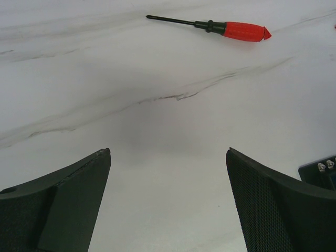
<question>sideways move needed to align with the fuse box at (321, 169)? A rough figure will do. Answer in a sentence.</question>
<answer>It comes to 21 centimetres to the right.</answer>
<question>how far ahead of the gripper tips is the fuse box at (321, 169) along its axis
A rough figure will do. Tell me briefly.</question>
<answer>Still 5 centimetres.</answer>
